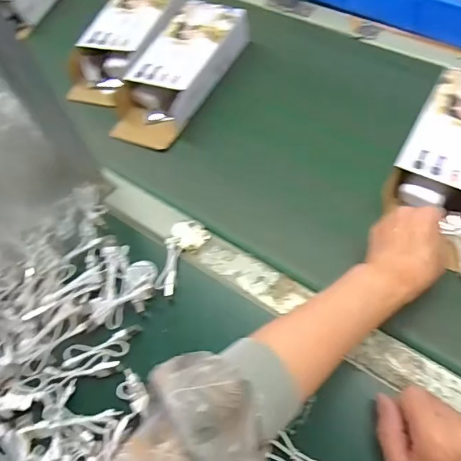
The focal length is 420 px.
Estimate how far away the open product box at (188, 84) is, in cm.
61.9
